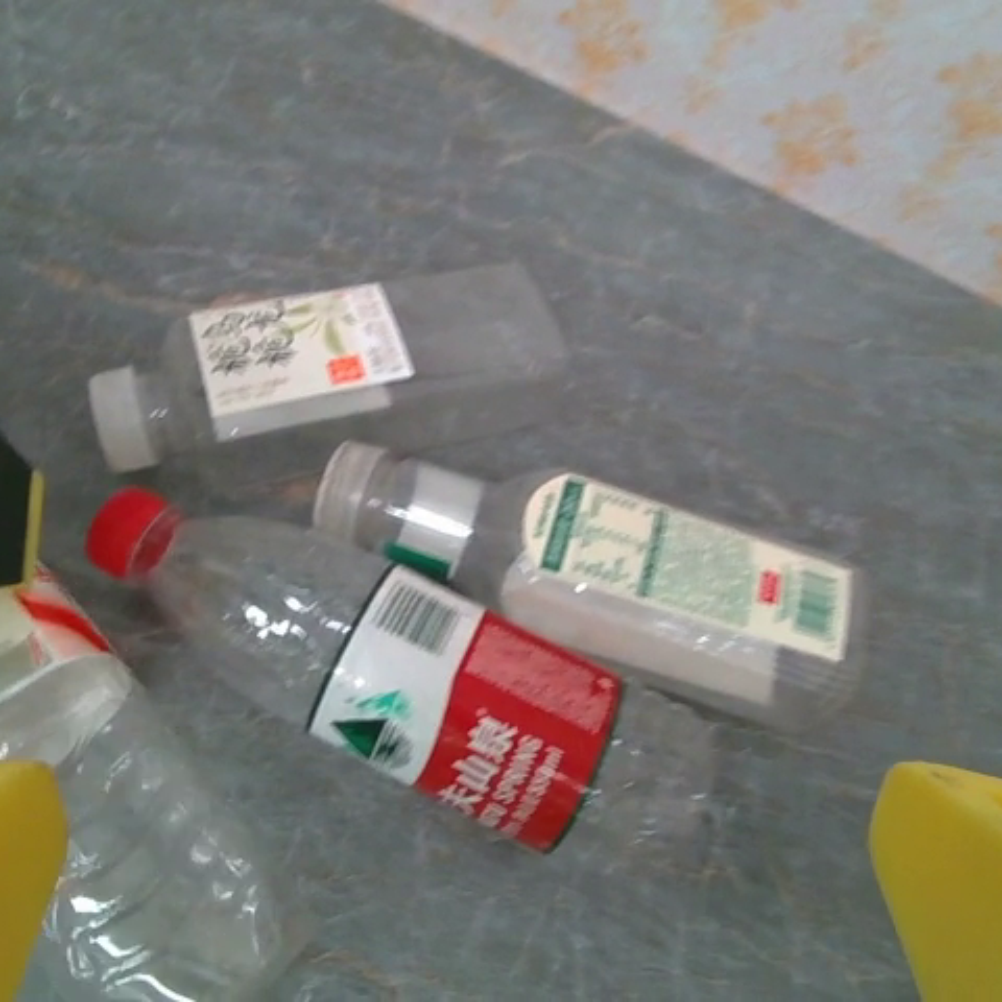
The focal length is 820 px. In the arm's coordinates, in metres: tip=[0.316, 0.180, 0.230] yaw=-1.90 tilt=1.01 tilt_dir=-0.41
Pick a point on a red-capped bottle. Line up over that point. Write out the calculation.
Red-capped bottle: at (418, 689)
Where the gripper would land: (384, 927)
Gap right in the image ≈ 0.005 m
Gap up in the image ≈ 0.064 m
Image right, in the arm's axes = (cos(yaw), sin(yaw)) = (cos(-1.90), sin(-1.90)) = (-0.323, -0.946)
Image up, in the arm's axes = (-sin(yaw), cos(yaw)) = (0.946, -0.323)
Move = gap right · image right + gap up · image up = 0.005 · (-0.323, -0.946) + 0.064 · (0.946, -0.323) = (0.059, -0.025) m
Goal = tip + move = (0.316, 0.180) + (0.059, -0.025) = (0.375, 0.155) m
Distance to move = √(0.059² + (-0.025)²) = 0.064 m
Lined up to begin with (within 0.02 m)? 0.064 ≥ 0.02, so no
